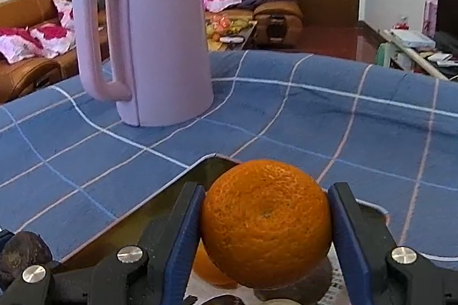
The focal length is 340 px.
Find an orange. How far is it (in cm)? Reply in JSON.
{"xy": [264, 221], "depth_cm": 9.7}
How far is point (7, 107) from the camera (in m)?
0.372
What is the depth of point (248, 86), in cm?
45.1
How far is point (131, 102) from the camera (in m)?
0.388
